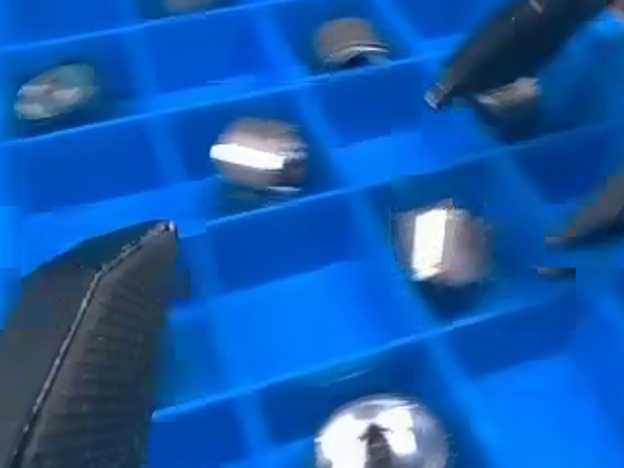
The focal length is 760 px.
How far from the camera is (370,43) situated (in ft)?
0.998

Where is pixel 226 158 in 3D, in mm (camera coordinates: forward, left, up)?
(267, 30, 27)

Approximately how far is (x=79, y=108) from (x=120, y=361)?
22.7 centimetres

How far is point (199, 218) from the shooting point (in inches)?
10.39

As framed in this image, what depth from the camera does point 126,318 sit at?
84 millimetres

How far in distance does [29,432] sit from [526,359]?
192 mm

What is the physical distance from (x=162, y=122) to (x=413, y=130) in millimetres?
97

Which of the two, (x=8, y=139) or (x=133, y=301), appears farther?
(x=8, y=139)

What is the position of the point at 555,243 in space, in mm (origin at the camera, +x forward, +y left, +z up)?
(222, -72, -3)

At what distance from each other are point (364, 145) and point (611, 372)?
0.406 feet

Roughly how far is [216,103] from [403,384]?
122 millimetres

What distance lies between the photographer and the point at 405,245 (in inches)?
9.71

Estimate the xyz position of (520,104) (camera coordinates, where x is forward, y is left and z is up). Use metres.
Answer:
(0.278, -0.078, 0.048)

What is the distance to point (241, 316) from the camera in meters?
0.243

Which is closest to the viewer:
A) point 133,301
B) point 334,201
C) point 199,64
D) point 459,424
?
point 133,301

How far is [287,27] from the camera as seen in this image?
0.318m

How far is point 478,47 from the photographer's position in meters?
0.256

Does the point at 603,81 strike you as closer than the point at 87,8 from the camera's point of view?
Yes

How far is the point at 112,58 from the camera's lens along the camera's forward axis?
30.2 cm

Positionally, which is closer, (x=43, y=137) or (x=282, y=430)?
(x=282, y=430)

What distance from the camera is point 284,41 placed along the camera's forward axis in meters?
0.310

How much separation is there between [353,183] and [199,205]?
2.17 inches

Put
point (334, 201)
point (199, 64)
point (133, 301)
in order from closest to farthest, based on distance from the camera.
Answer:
point (133, 301) < point (334, 201) < point (199, 64)
